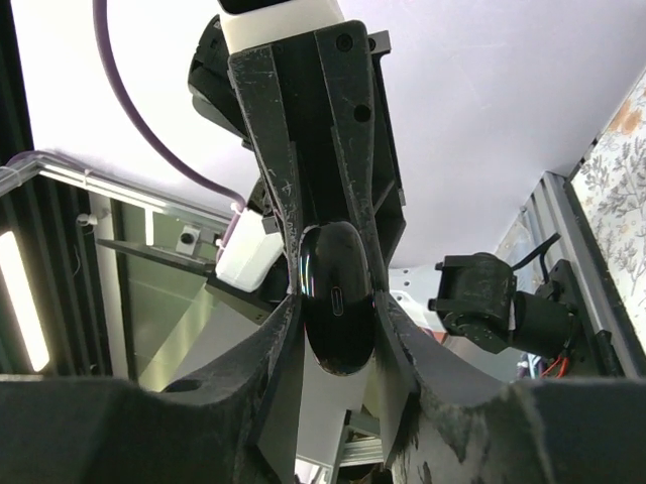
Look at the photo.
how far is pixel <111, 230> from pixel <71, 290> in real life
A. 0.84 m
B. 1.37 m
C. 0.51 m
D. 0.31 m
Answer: C. 0.51 m
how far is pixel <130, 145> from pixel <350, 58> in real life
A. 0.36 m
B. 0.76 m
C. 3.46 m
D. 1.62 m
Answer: B. 0.76 m
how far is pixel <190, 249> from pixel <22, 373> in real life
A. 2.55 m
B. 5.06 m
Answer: A. 2.55 m
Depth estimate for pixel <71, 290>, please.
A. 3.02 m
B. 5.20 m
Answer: A. 3.02 m
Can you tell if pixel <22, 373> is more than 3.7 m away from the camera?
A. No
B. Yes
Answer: A. No
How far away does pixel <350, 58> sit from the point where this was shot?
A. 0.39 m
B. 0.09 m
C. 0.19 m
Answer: C. 0.19 m
